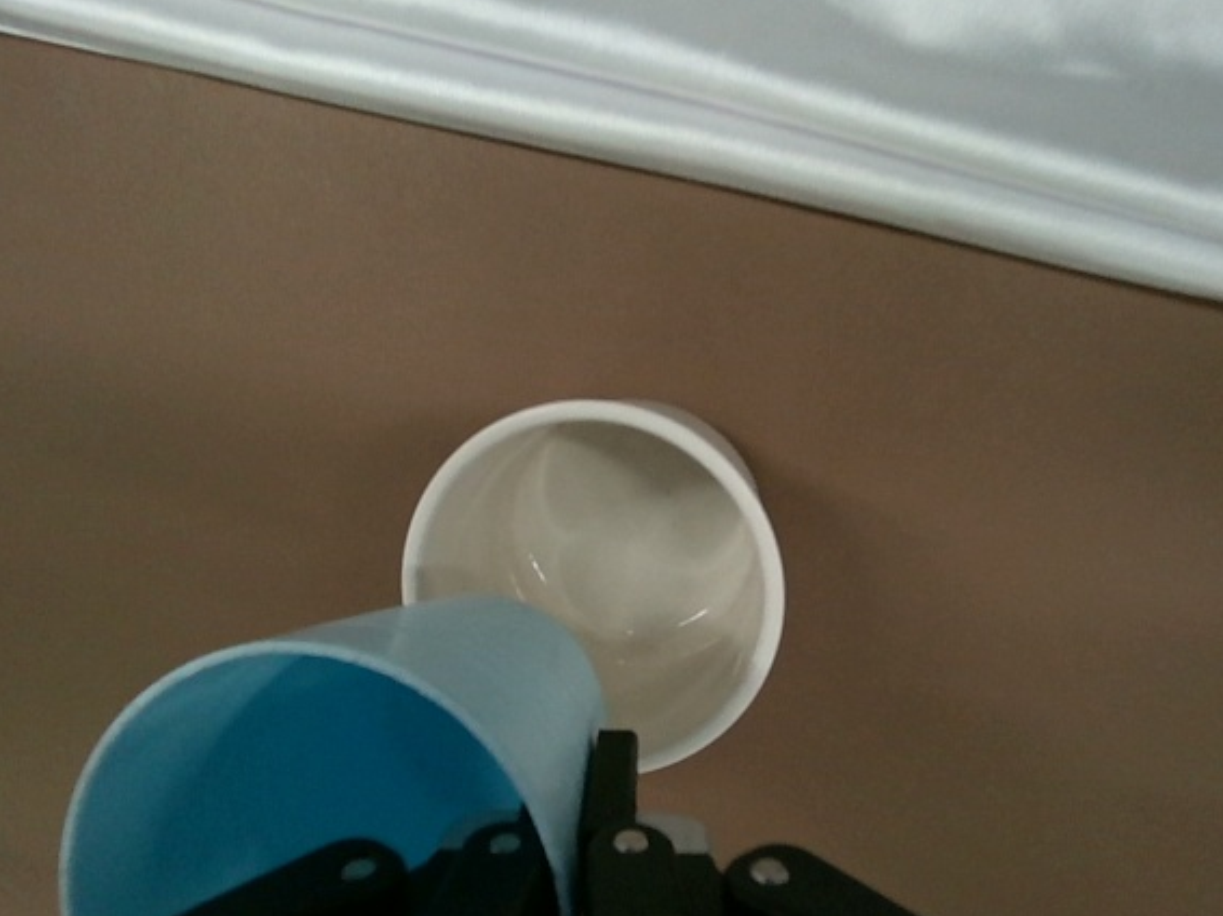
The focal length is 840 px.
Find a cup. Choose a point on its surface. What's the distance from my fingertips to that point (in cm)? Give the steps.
Where the fingertips would meet: pixel (589, 803), depth: about 16.4 cm
Cup: pixel (614, 515), depth: about 28.3 cm
Ahead = object depth - fingertip depth = 28.3 - 16.4 = 11.9 cm
Right of the fingertips: about 0.1 cm
Down from the fingertips: about -5.3 cm
Straight-line distance = sqrt(ahead^2 + right^2 + down^2) = sqrt(11.9^2 + 0.1^2 + (-5.3)^2) = 13.0 cm
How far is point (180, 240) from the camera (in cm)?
29.2
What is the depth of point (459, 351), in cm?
28.4
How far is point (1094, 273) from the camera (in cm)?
25.4
